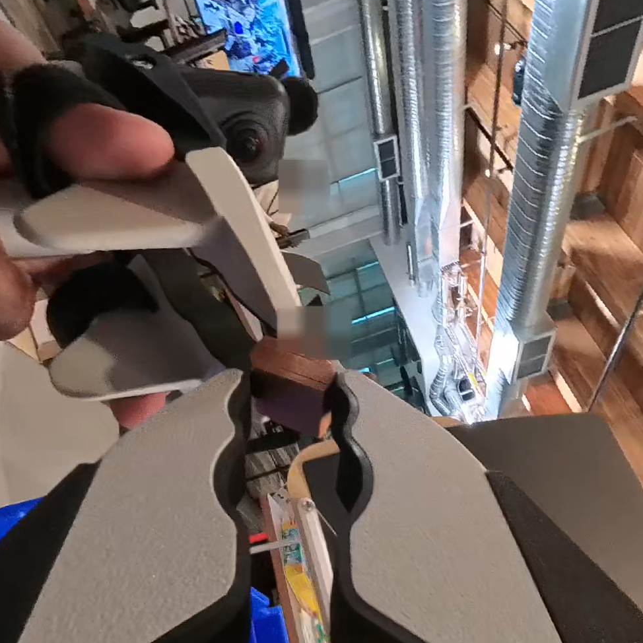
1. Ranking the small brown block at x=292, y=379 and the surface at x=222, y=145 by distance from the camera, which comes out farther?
The surface at x=222, y=145
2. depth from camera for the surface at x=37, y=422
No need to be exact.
40 cm
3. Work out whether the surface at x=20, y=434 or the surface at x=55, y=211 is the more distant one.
The surface at x=20, y=434
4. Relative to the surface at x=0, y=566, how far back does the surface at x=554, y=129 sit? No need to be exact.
322 cm
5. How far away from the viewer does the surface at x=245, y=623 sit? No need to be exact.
7 cm
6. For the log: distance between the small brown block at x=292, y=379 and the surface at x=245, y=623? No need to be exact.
7 cm
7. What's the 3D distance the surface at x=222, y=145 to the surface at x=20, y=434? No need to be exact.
32 cm
